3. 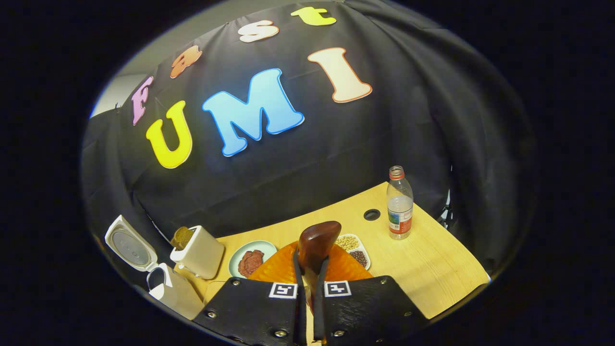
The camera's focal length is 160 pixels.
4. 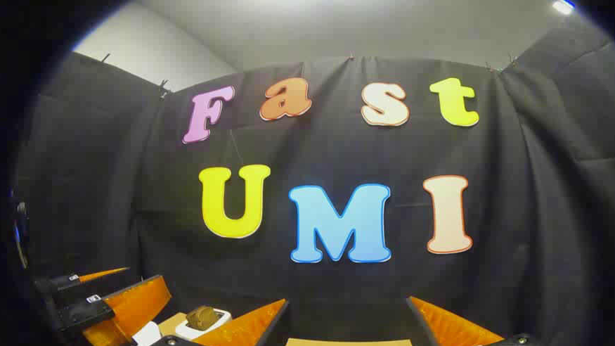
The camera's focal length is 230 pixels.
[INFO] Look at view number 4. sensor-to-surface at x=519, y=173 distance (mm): 607
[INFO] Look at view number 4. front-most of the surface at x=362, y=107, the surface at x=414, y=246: surface at x=414, y=246
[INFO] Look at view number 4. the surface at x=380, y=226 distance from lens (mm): 722
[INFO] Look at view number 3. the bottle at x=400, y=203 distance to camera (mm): 272
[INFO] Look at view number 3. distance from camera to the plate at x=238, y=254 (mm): 460
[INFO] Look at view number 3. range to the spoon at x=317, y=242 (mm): 92
